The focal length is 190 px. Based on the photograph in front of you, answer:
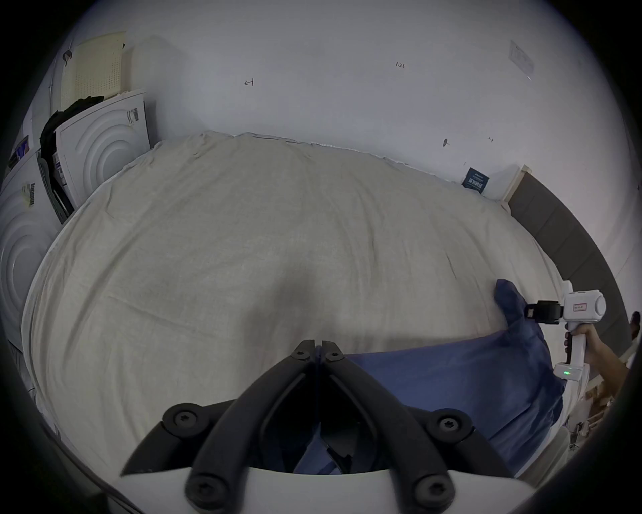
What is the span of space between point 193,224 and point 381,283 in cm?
32.8

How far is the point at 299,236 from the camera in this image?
0.302 metres

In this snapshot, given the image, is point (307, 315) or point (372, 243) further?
point (372, 243)

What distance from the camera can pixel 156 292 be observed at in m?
0.194

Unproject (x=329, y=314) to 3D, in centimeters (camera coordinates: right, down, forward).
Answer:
(1.0, 6.9, 22.5)

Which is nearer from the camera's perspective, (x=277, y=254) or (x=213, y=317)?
(x=213, y=317)

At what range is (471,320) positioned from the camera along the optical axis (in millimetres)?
251

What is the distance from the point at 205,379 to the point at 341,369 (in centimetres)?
16.8

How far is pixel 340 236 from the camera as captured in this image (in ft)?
1.038

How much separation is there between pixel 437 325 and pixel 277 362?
225 millimetres

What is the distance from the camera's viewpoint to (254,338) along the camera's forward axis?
0.191 m

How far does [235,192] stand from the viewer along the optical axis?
0.362m

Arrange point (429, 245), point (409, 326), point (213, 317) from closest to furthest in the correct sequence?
point (213, 317), point (409, 326), point (429, 245)

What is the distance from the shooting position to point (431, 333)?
0.746ft

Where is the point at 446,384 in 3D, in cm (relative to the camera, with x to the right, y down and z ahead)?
(16.3, 16.5, 17.7)

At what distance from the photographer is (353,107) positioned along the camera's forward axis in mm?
675

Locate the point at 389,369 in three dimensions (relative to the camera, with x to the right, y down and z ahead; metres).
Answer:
(0.077, 0.126, 0.184)

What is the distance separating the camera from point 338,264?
276 millimetres

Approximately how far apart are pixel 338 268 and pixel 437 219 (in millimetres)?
350

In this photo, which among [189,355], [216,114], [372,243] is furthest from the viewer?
[216,114]

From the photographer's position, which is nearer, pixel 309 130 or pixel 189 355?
pixel 189 355

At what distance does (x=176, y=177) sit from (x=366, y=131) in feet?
2.623

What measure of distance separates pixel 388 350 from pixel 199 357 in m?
0.219
